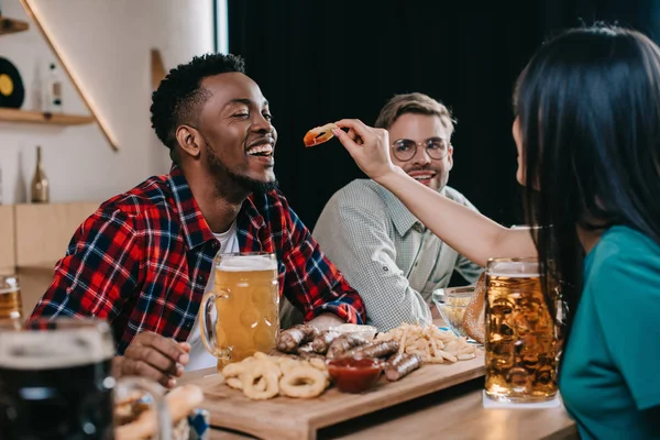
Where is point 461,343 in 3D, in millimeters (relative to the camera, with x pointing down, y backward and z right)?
(255, -1485, 270)

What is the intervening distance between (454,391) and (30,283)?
3401 mm

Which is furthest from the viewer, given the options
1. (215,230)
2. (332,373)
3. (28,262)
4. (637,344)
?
(28,262)

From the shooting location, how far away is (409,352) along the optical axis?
144 cm

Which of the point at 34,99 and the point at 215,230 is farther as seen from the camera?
the point at 34,99

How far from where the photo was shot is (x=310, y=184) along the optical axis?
504 centimetres

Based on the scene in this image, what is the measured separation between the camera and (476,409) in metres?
1.25

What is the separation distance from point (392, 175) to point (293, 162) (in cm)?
344

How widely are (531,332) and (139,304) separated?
109 cm

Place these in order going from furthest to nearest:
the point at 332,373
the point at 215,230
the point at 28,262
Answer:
1. the point at 28,262
2. the point at 215,230
3. the point at 332,373

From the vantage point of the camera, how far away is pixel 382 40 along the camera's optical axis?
4621 millimetres

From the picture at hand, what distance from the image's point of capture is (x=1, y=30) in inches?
161

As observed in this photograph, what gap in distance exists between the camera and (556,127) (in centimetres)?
117

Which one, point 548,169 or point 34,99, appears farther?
point 34,99

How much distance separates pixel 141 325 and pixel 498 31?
9.84ft

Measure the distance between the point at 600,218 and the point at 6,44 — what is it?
4052 mm

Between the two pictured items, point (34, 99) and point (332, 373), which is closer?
point (332, 373)

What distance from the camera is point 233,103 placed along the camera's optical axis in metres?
2.13

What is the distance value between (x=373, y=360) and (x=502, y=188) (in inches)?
124

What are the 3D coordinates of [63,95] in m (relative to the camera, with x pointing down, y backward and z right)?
(-0.81, -4.68, -1.73)

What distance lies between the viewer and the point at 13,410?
68 centimetres

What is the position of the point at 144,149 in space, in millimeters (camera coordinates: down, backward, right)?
(-511, -5199, -1334)

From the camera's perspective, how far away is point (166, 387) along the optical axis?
1290 millimetres
